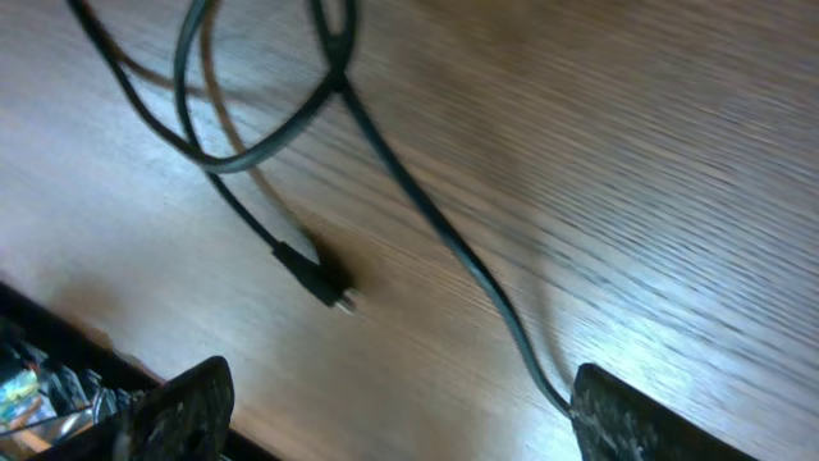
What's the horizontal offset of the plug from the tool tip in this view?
4.3 centimetres to the left

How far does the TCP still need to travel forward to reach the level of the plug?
11.8 centimetres

